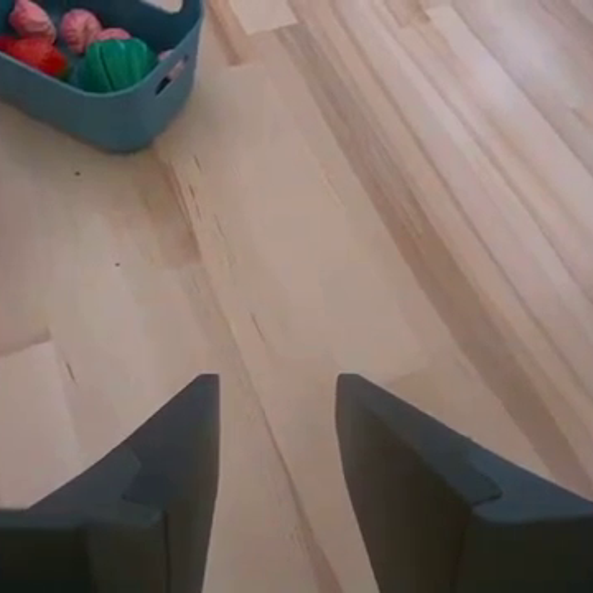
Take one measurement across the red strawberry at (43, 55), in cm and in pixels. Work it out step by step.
Real size ≈ 3.9 cm
Opposite edges: (13, 41), (67, 66)
Size in pixels = √((67 − 13)² + (66 − 41)²) = 60 px
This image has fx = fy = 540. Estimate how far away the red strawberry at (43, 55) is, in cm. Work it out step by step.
Depth = focal length × real size / size in pixels = 540 × 3.9 / 60 = 35.1 cm
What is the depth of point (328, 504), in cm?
26.1
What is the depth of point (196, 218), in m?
0.323
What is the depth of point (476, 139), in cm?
35.6
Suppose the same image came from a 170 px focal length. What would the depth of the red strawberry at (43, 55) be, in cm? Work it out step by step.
Depth = focal length × real size / size in pixels = 170 × 3.9 / 60 = 11.1 cm
